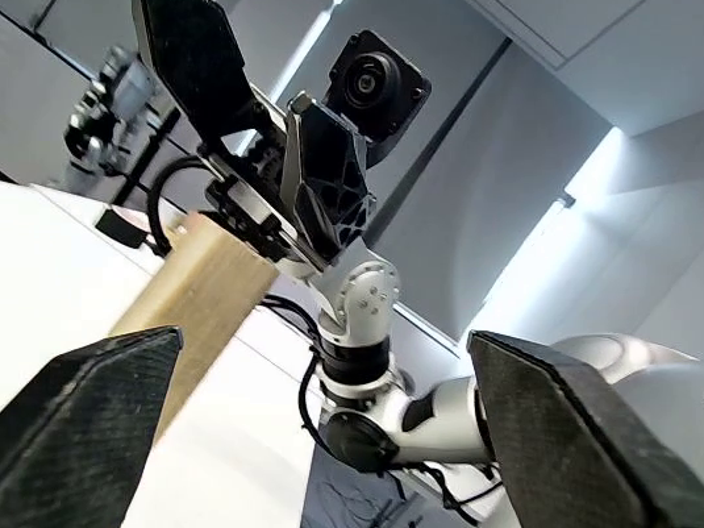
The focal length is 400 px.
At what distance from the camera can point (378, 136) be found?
23.6 centimetres

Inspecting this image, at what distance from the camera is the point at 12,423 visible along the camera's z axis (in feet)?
0.168

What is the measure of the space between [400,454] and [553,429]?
0.970 ft

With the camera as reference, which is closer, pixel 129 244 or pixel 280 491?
pixel 280 491

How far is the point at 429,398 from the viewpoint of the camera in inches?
13.25

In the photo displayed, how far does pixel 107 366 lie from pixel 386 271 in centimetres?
23.7

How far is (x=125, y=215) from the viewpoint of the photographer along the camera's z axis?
2.660ft

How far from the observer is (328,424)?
350mm

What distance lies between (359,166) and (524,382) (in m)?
0.134

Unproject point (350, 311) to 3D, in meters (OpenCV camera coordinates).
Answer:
(-0.001, 0.035, 0.287)

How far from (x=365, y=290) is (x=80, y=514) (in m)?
0.234

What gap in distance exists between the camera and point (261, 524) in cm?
35.3

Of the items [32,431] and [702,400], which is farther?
[702,400]

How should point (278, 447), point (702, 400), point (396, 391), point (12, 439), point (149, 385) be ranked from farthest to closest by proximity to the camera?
point (278, 447) → point (396, 391) → point (702, 400) → point (149, 385) → point (12, 439)

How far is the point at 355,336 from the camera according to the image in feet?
0.991

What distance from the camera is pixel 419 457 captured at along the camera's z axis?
0.323m

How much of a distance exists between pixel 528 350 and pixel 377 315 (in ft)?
0.727

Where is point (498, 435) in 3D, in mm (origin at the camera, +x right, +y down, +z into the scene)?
(31, 37, 83)

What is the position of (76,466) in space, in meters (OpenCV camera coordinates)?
(-0.041, 0.030, 0.056)

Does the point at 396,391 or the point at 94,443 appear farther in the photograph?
the point at 396,391

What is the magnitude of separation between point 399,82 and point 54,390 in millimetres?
221

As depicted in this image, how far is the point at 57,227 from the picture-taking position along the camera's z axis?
641 millimetres

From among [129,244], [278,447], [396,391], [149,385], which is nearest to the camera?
[149,385]
